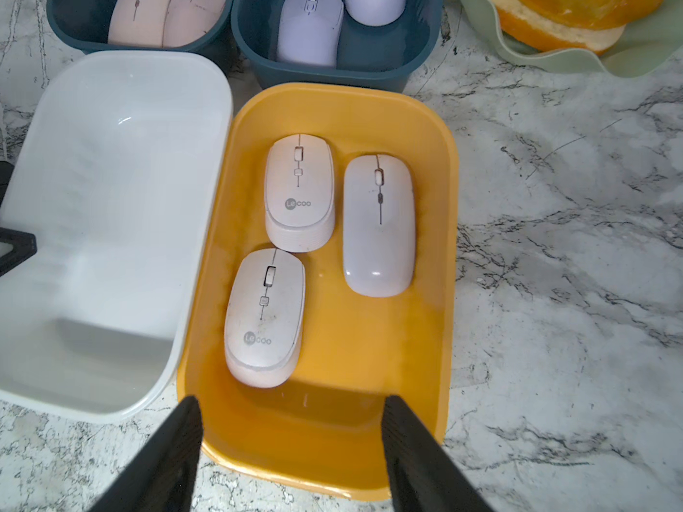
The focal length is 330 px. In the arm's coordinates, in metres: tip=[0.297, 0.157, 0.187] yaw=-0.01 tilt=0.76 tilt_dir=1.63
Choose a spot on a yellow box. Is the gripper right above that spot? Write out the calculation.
Yellow box: pixel (441, 305)
Where the gripper would land: (310, 372)
Error right in the picture ~ 0.082 m
Error up in the picture ~ 0.042 m
Picture right, in the arm's axes = (cos(yaw), sin(yaw)) = (cos(-0.01), sin(-0.01)) = (1.000, -0.010)
Picture up, in the arm's axes = (-sin(yaw), cos(yaw)) = (0.010, 1.000)
Move = error right * picture right + error up * picture up = 0.082 * (1.000, -0.010) + 0.042 * (0.010, 1.000) = (0.082, 0.041) m
Goal = tip + move = (0.297, 0.157) + (0.082, 0.041) = (0.379, 0.198) m
Length of the move = sqrt(0.082**2 + 0.041**2) = 0.092 m
Lined up (within 0.02 m)? 0.092 >= 0.02, so no
